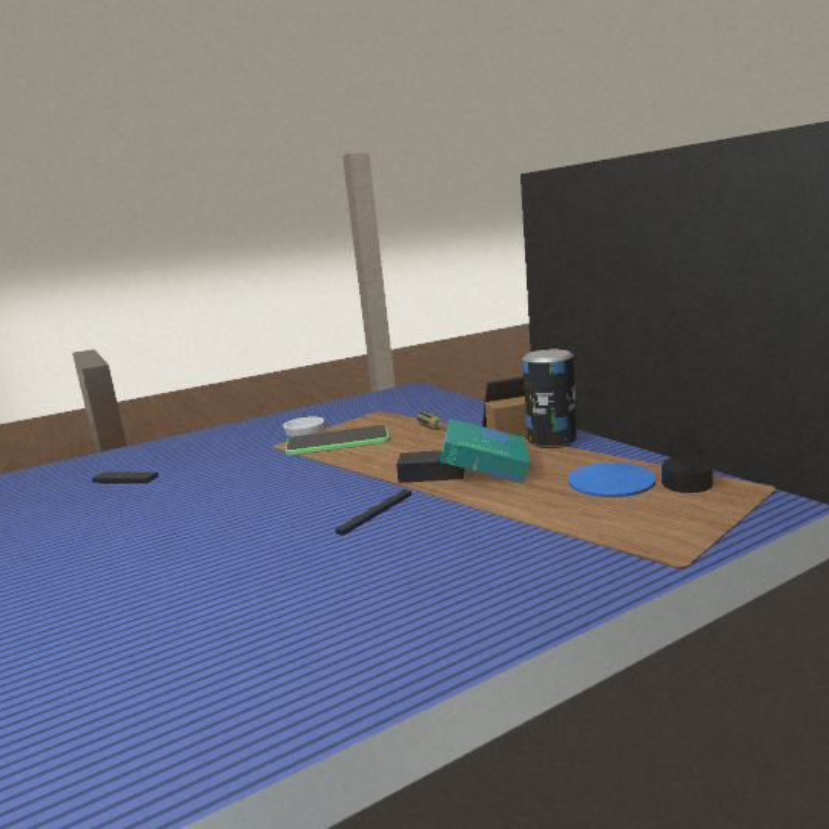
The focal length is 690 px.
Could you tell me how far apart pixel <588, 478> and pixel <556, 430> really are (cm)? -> 12 cm
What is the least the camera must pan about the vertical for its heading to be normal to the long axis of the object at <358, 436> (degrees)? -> 7 degrees
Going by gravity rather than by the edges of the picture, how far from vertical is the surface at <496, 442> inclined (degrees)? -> 71 degrees
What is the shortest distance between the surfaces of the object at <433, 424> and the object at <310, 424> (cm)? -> 15 cm
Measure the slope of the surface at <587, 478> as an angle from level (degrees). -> 0 degrees
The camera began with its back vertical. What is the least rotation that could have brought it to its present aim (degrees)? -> 15 degrees
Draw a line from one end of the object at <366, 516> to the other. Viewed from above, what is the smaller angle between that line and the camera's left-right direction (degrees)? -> 52 degrees
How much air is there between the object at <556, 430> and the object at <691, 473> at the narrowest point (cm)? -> 16 cm
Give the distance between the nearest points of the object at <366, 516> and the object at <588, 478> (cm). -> 18 cm
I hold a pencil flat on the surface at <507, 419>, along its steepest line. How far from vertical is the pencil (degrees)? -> 0 degrees
